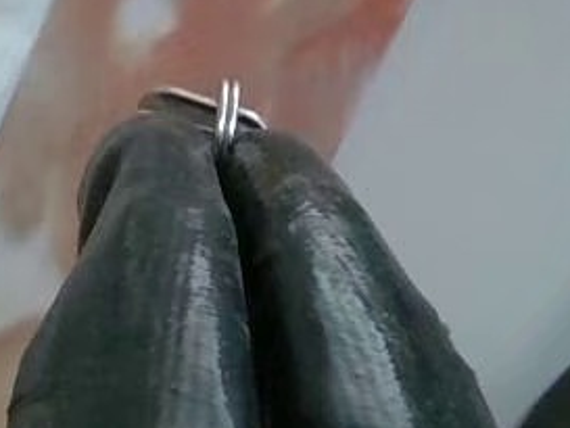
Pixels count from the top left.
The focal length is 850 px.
Question: Is point <9, 299> set back farther from the camera than point <191, 153>? Yes or no?
Answer: yes

Question: 4.2 cm: is point <224, 207> farther than that from the camera? Yes or no?
Answer: yes

Question: Tell me the distance between the camera and point <95, 72>.
Answer: 15.8 cm

Question: Which of point <28, 19> or point <353, 307> is the shorter distance from the camera?
Answer: point <353, 307>

Question: How far is point <326, 259> from where the picture was taken?
Answer: 6.7 cm

